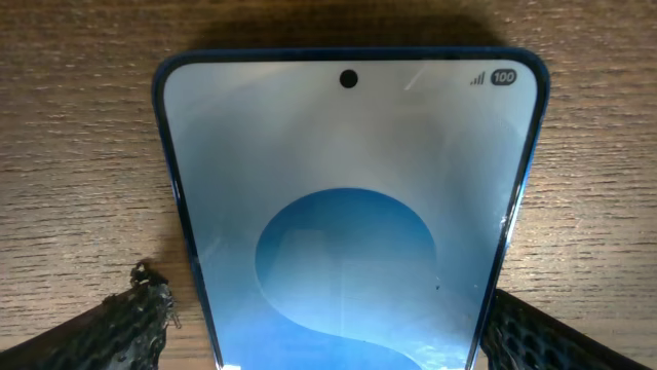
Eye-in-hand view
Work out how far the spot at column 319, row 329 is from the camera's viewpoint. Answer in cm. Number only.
9.0

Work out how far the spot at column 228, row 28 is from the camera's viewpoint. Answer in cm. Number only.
6.7

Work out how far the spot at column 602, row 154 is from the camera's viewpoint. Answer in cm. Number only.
8.0

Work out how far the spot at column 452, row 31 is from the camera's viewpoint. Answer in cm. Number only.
6.8

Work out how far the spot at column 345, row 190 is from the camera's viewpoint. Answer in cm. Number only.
7.1

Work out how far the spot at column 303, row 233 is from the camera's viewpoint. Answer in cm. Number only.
7.6

